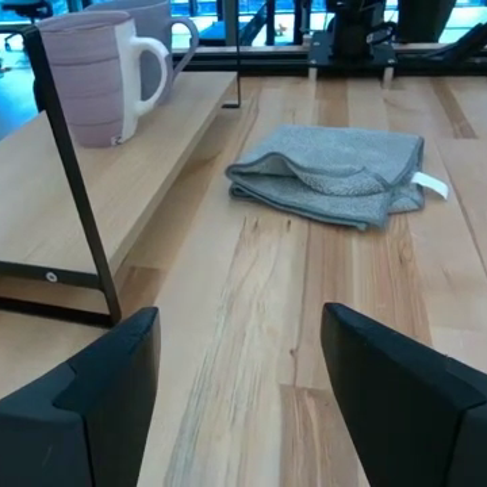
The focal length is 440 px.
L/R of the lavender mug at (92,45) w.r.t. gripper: left
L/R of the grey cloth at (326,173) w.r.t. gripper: right
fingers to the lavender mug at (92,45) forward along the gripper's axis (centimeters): 28.1
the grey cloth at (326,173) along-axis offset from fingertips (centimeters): 28.6
